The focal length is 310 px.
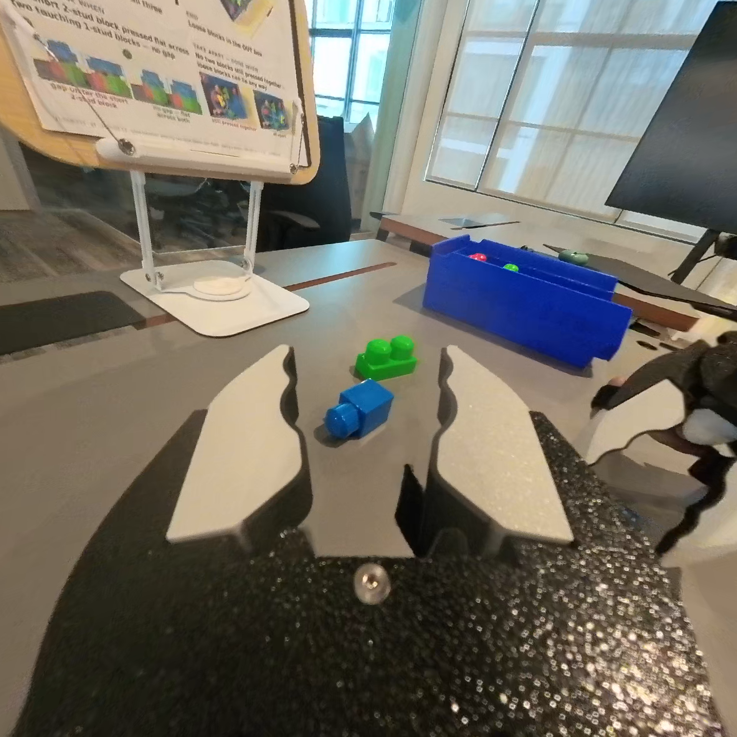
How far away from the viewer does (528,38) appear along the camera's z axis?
3.069m

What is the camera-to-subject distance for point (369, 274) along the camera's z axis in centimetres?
64.0

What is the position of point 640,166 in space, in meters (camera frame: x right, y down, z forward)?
(1.729, -1.283, 1.963)

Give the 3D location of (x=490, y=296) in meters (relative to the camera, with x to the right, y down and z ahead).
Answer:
(0.186, -0.109, 0.472)

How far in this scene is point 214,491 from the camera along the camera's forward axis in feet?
0.222

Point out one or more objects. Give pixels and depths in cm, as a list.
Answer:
- grey tabletop [99, 399]: 25.0 cm
- blue bin [518, 303]: 45.3 cm

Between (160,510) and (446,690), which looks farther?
(160,510)

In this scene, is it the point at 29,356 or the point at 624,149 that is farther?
the point at 624,149

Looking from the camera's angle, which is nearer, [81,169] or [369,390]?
[369,390]

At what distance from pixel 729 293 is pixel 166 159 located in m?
4.204

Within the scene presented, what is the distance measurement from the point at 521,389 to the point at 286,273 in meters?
0.429

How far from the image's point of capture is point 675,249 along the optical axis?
2.952 m

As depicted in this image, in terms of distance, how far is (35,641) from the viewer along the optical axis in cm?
13.5

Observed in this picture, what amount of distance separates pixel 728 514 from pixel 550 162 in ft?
14.021

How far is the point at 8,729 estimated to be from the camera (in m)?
0.116

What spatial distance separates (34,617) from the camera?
0.464 feet

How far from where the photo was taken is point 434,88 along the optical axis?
3.604m

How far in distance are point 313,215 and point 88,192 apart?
10.240ft
